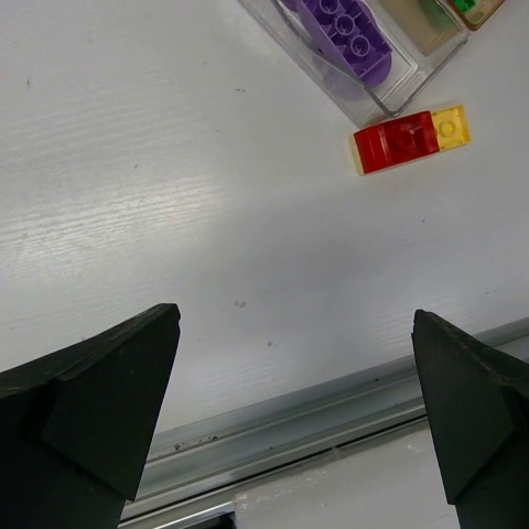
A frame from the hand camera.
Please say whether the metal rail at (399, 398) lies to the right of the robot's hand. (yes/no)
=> yes
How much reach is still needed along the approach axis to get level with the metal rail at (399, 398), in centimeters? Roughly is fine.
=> 7 cm
